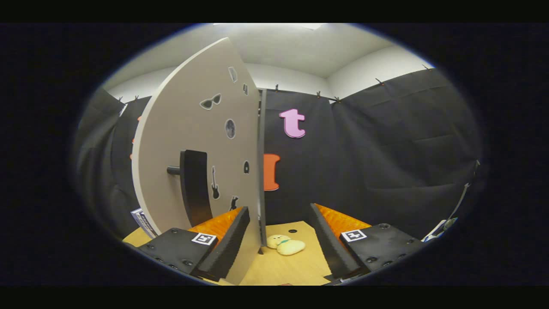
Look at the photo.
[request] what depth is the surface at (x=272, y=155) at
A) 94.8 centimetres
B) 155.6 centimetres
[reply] A
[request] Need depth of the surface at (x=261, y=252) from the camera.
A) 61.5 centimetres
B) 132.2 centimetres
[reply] A
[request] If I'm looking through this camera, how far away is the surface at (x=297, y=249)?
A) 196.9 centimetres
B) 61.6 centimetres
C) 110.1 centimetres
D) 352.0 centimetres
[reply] B
